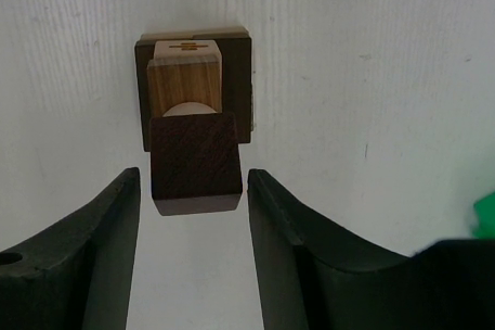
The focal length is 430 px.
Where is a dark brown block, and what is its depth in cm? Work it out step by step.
Location: (194, 162)
Opposite edges: (191, 115), (199, 212)
Apparent size = sqrt((199 - 191)^2 + (212 - 115)^2) = 97 px
True size: about 3.3 cm
Depth = focal length * true size / apparent size = 430 * 3.3 / 97 = 14.6 cm
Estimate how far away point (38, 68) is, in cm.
24.2
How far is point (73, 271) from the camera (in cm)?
6.7
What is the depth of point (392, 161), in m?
0.279
